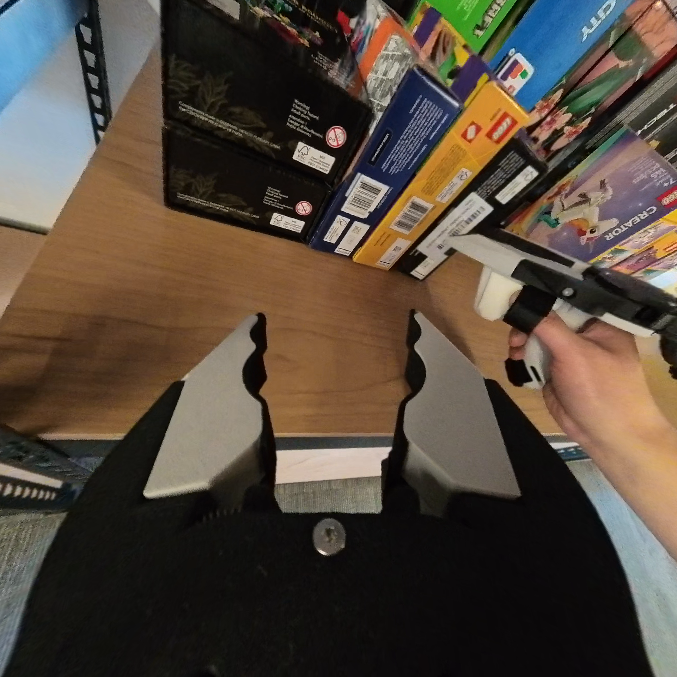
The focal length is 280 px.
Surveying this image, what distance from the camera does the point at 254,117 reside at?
16.9 cm

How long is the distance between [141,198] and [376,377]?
21.6 cm

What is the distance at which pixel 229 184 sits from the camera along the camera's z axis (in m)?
0.20

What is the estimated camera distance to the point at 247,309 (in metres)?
0.20

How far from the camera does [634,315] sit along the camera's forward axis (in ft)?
0.59

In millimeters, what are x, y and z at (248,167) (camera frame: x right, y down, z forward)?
(-61, -117, 194)

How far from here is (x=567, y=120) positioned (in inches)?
14.43

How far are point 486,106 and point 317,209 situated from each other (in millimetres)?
128

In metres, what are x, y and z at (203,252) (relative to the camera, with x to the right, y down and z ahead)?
(-0.098, -0.062, 0.206)

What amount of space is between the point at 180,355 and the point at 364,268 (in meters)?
0.19

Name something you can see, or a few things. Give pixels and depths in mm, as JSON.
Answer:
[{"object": "bare wooden shelf", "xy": [183, 311], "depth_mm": 178}, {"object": "dark blue box", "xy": [395, 153], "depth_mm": 196}, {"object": "purple box", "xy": [604, 205], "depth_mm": 372}, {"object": "yellow box", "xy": [439, 176], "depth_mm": 212}]

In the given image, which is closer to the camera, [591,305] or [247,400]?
[247,400]

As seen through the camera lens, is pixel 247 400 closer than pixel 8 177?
Yes

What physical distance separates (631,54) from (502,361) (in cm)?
36.6

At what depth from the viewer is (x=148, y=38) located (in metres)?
0.43

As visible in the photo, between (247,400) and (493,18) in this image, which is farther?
(493,18)

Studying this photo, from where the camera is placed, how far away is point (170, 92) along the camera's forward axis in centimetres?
15.4

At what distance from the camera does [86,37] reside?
1.374 ft
